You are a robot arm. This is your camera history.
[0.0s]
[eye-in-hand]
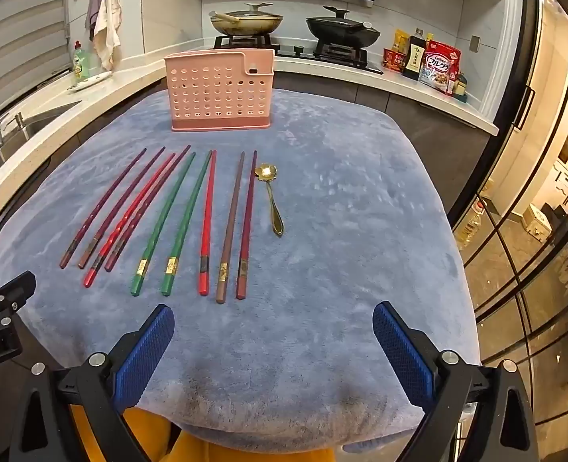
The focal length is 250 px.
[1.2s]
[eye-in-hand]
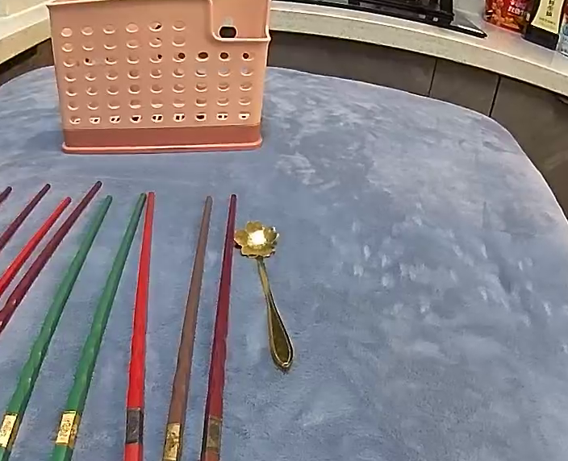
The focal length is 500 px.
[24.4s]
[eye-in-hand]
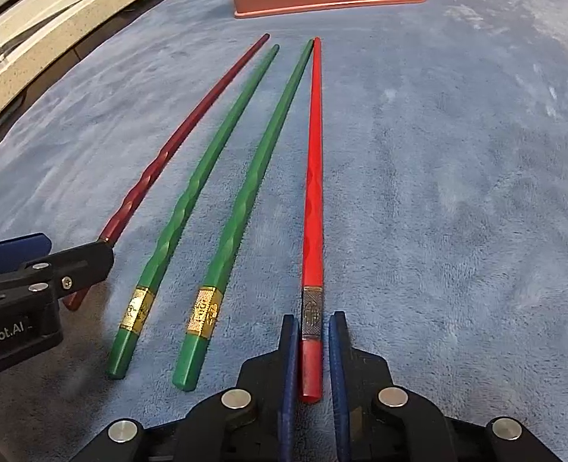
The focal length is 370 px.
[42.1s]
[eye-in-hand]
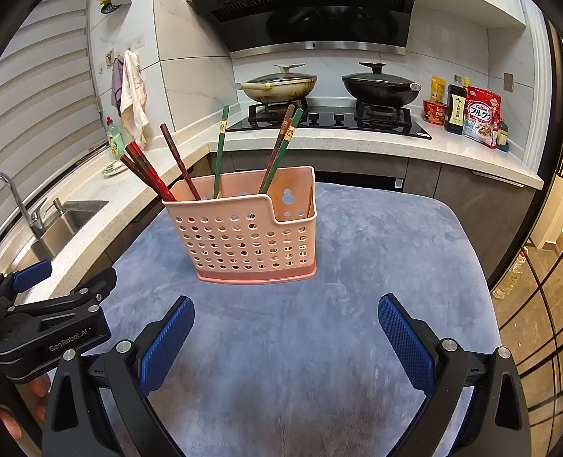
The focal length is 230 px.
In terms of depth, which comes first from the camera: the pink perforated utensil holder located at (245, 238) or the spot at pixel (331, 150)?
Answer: pink perforated utensil holder located at (245, 238)
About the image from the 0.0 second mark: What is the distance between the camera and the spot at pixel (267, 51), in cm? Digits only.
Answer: 36.0
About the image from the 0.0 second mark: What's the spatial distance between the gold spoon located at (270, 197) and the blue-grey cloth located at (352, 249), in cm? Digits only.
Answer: 11.7
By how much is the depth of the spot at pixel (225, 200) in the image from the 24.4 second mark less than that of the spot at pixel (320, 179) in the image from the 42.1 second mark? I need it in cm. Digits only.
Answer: 57.1
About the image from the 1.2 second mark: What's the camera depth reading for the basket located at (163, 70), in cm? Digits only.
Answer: 40.4
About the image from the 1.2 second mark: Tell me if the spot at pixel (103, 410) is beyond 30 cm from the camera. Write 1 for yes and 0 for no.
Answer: 0
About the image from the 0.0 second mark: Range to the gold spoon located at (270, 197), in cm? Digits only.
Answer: 30.2
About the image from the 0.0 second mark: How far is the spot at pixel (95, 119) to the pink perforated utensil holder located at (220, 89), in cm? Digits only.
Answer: 37.9
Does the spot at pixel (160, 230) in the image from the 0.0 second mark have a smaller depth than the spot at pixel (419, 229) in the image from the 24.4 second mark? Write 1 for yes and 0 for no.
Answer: 0
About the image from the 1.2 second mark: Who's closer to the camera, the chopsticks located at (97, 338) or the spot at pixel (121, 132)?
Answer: chopsticks located at (97, 338)
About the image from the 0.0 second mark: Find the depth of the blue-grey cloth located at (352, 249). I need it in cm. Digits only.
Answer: 26.1
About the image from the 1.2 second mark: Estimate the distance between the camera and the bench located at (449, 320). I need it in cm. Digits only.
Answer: 30.1
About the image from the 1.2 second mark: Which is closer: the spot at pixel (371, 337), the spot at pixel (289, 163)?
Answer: spot at pixel (371, 337)
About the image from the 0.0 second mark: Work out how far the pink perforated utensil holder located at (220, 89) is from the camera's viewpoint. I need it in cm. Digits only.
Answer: 35.6
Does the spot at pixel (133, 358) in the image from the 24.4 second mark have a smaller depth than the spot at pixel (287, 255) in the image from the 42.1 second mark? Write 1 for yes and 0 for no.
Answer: 1
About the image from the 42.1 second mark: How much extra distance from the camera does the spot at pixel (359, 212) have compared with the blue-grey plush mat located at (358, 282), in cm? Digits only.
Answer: 12.4
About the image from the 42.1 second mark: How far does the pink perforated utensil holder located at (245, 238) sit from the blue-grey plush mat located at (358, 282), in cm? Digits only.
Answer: 17.2
